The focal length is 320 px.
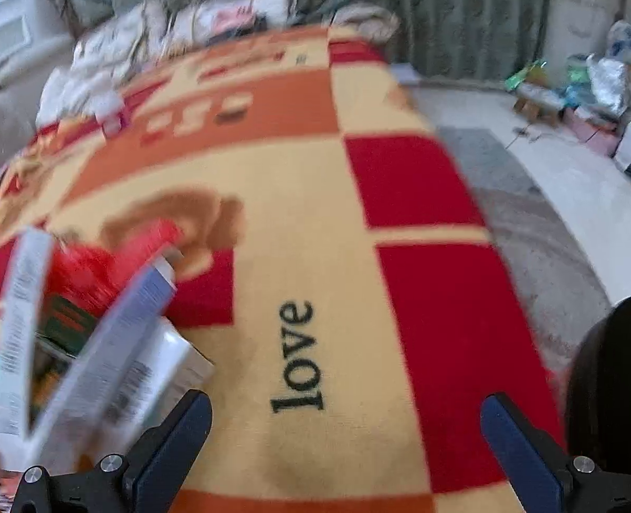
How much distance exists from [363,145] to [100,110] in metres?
0.400

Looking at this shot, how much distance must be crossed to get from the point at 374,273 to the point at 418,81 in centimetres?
135.9

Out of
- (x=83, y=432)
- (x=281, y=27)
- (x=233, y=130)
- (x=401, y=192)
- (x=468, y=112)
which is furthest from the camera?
(x=468, y=112)

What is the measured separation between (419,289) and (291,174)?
5.24 inches

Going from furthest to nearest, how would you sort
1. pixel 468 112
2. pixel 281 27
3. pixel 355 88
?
1. pixel 468 112
2. pixel 281 27
3. pixel 355 88

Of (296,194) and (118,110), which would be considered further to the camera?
(118,110)

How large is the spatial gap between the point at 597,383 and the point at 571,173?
1351 mm

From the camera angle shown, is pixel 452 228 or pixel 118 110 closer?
pixel 452 228

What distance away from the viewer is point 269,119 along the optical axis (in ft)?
1.044

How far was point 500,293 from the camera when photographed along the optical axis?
0.152 meters

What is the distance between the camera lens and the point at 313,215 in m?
0.205

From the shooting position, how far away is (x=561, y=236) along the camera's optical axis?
79.3 cm

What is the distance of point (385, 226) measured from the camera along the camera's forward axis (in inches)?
7.52

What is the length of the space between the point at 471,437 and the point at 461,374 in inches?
1.15

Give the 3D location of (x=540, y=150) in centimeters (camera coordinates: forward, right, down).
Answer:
(113.1, 96.8, -51.3)

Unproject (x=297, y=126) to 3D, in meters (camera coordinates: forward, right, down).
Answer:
(0.297, -0.018, -0.127)

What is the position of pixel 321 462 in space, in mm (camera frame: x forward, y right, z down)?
(110, 1, 81)

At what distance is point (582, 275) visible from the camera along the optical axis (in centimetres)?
68.9

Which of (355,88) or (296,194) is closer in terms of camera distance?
(296,194)

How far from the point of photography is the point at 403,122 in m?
0.285

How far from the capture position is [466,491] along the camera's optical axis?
3.61 inches

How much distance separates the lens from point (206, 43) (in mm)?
1102

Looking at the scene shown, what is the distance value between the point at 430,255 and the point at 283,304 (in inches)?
3.32
